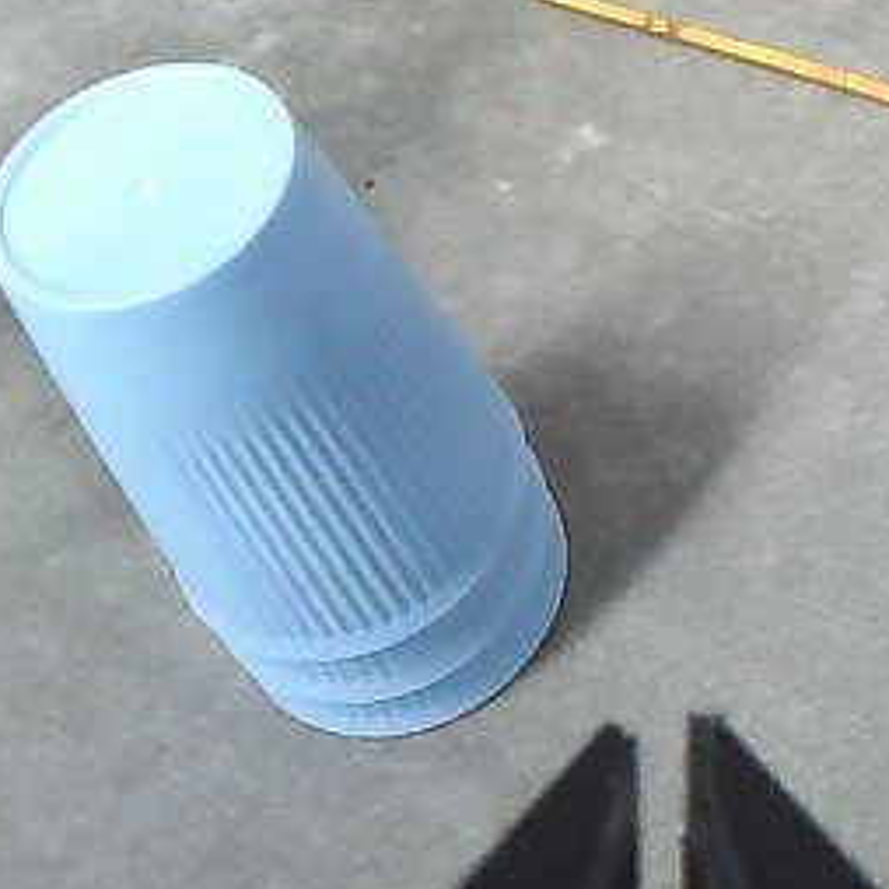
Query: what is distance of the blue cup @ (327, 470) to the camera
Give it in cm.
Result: about 29.8 cm
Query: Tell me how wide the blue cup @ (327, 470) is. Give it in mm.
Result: about 69 mm
